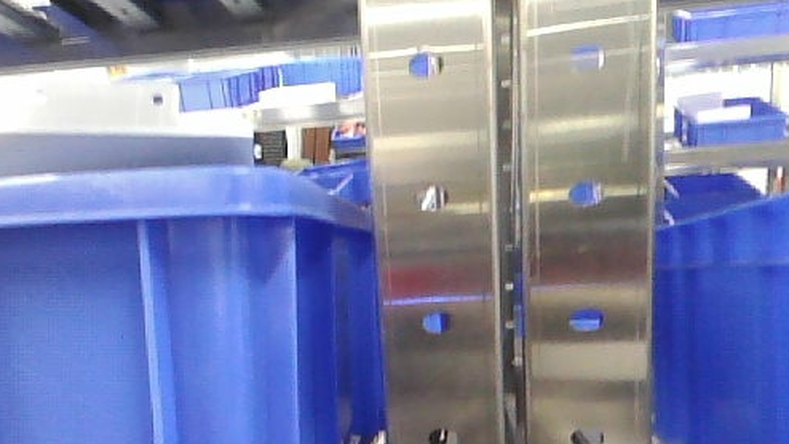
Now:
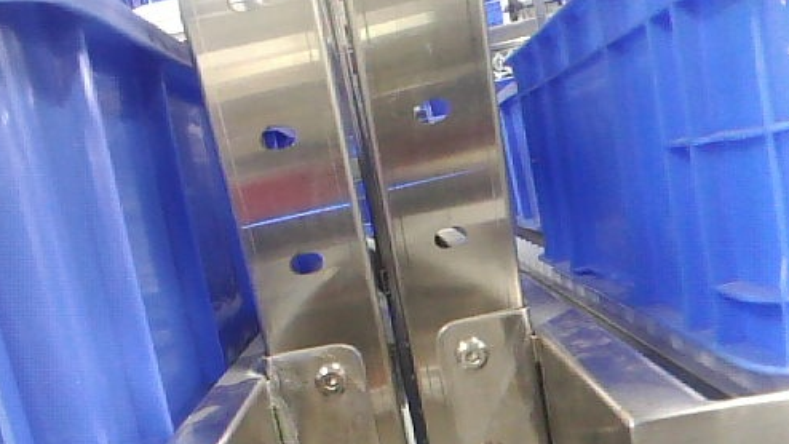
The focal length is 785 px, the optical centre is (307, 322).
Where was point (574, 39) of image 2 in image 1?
[720, 242]
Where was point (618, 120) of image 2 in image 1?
[760, 336]
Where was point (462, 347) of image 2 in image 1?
out of view
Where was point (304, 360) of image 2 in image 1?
out of view
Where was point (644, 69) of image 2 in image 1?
out of view
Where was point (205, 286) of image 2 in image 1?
[339, 434]
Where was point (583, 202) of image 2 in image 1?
[707, 393]
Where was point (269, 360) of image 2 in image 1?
out of view
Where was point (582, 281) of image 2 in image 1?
out of view
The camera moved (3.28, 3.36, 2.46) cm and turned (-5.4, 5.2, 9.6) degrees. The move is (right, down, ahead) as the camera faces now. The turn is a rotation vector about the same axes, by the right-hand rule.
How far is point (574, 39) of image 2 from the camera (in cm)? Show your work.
Same point in image 1: (720, 242)
Lens distortion: small
Without the rotation = (720, 242) rotated by (5.4, -5.2, -9.6) degrees = (615, 111)
Parallax in y = 111 - 39 = 72 px
Pixels from centre = 111 - 322 = -211 px
Depth = (focal length × move down - pixels from centre × move ahead) / parallax = (785 × 3.36 - (-211) × 2.46) / 72 = (2637.6 - (-519.06)) / 72 = 3156.66 / 72 = 43.8 cm
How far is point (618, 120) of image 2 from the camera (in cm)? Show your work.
Same point in image 1: (760, 336)
Lens distortion: small
Without the rotation = (760, 336) rotated by (5.4, -5.2, -9.6) degrees = (663, 196)
Parallax in y = 196 - 120 = 76 px
Pixels from centre = 196 - 322 = -126 px
Depth = (focal length × move down - pixels from centre × move ahead) / parallax = (785 × 3.36 - (-126) × 2.46) / 76 = (2637.6 - (-309.96)) / 76 = 2947.56 / 76 = 38.8 cm
